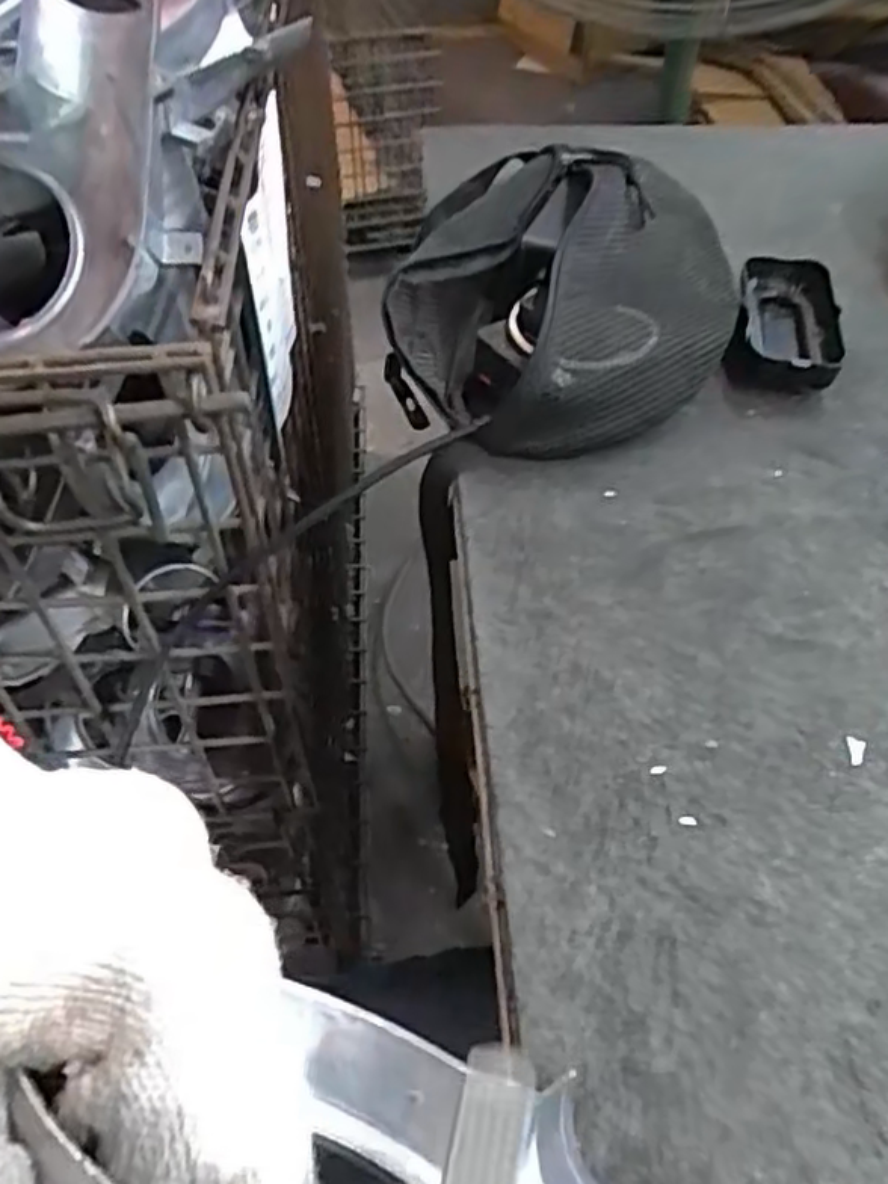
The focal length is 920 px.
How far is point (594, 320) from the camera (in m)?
0.517
